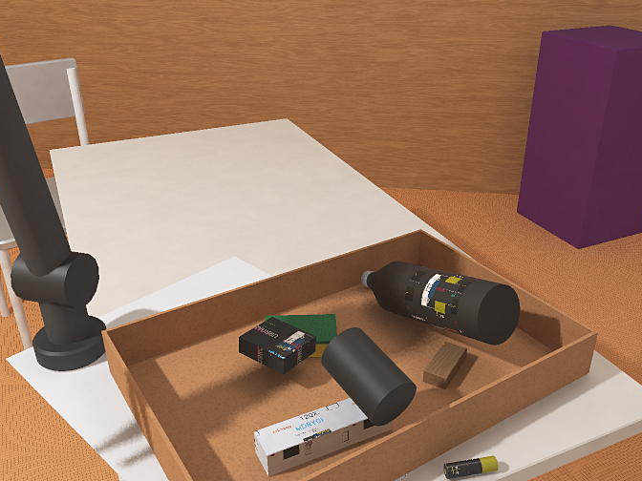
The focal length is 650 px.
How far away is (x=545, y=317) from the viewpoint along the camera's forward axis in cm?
100.1

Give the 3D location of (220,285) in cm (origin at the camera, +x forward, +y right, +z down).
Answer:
(120.0, -18.5, 8.4)

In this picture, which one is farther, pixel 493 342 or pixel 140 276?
pixel 140 276

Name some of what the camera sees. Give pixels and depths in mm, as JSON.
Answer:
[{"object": "mug", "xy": [368, 376], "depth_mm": 762}, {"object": "box", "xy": [313, 435], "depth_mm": 806}, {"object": "battery", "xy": [470, 467], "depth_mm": 786}]

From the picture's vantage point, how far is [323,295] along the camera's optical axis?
1.152m

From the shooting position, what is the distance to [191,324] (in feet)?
3.359

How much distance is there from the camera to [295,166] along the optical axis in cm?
173.6

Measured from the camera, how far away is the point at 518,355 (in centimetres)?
99.8

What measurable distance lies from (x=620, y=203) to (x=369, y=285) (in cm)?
197.1

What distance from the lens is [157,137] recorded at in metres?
1.955

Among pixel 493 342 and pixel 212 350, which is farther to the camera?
pixel 212 350

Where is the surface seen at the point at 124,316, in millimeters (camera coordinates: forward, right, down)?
(1116, -334, 130)

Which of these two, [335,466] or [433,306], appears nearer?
[335,466]

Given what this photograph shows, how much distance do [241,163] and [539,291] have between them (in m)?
1.305

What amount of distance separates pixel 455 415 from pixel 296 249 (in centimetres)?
59.4

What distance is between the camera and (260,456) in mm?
812

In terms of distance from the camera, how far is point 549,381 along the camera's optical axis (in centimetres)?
90.6

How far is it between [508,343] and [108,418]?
0.610 m
